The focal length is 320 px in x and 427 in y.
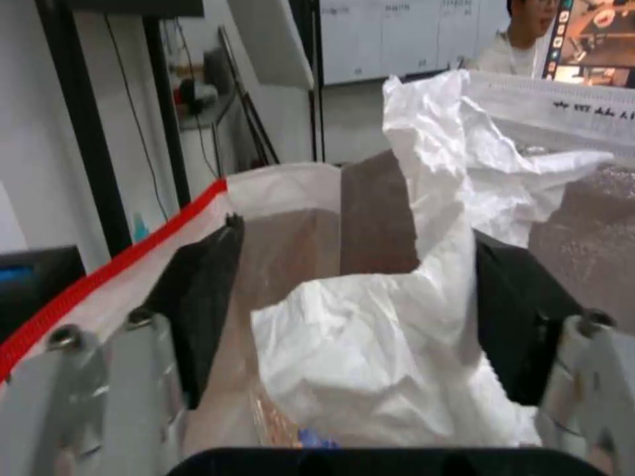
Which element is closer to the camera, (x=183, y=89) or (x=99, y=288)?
(x=99, y=288)

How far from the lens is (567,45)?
1.036 m

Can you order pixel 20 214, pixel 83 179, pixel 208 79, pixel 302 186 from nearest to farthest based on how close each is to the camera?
pixel 302 186 → pixel 20 214 → pixel 83 179 → pixel 208 79

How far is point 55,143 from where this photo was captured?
698mm

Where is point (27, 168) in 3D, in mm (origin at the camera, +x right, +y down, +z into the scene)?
(-583, -100, 629)

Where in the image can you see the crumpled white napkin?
(424, 311)

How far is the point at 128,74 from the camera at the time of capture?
1.002 meters

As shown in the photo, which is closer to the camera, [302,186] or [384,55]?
[302,186]

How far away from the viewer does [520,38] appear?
5.450ft

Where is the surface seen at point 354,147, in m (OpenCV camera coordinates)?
(0.313, -0.600, 2.908)

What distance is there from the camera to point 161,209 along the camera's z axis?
3.888 ft

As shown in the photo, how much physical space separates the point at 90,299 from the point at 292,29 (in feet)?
4.714

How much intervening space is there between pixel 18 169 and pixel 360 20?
2317mm

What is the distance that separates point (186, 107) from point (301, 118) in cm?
120.1

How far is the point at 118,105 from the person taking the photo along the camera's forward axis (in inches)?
37.39

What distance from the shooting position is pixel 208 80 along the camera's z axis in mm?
2156

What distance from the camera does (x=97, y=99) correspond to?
86.0cm

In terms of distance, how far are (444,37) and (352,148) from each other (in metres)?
0.987
